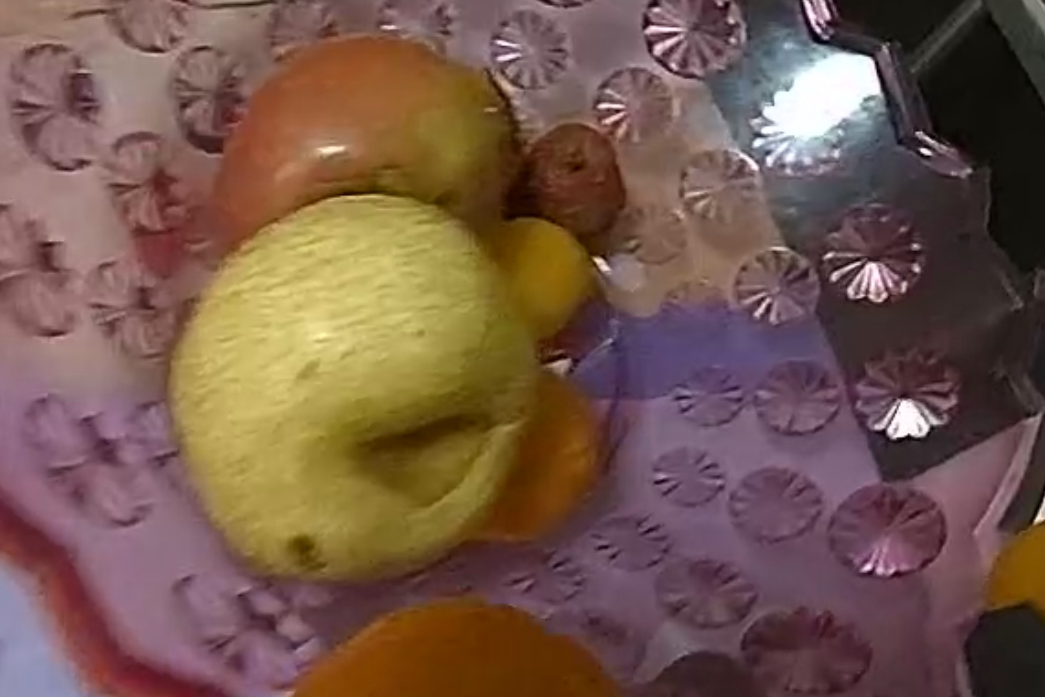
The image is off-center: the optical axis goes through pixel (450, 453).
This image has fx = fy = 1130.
Relative to the camera, where is the yellow pear? Axes are x right, y down, z forward; units are centimetres.
[-1.6, -1.7, 17.9]
